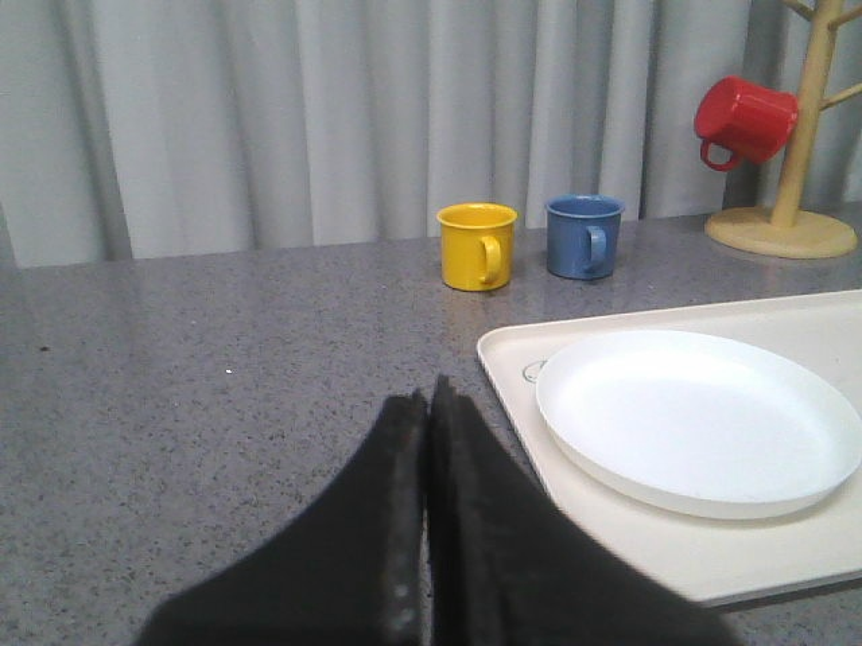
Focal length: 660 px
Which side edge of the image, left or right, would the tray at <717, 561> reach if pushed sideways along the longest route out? left
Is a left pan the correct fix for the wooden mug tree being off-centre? no
